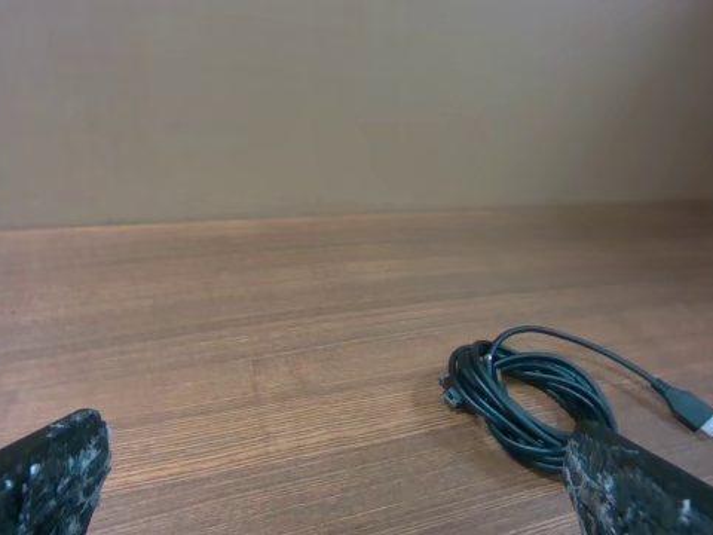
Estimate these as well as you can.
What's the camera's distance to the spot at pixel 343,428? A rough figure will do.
332 millimeters.
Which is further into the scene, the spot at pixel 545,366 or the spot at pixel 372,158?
The spot at pixel 372,158.
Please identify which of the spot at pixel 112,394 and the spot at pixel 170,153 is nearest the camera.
The spot at pixel 112,394.
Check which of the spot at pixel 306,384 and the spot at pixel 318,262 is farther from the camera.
The spot at pixel 318,262.
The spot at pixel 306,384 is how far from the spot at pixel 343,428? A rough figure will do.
51 millimeters.
